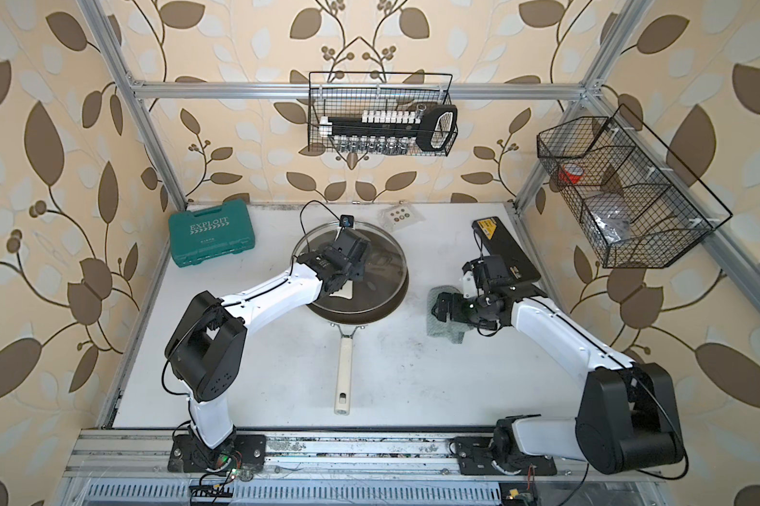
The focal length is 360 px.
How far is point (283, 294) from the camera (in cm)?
55.7
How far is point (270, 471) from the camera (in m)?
0.732
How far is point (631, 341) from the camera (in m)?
0.813
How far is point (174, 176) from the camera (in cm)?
117.1
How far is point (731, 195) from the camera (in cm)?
60.5
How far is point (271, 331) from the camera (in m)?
0.939
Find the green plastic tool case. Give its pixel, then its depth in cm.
(201, 233), 108.5 cm
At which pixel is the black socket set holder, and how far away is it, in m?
(433, 127), 0.851 m
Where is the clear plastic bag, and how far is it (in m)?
(613, 223), 0.739 m
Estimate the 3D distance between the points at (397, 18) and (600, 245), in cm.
64.4
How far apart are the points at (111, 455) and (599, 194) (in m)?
1.146
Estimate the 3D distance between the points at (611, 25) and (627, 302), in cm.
65.0
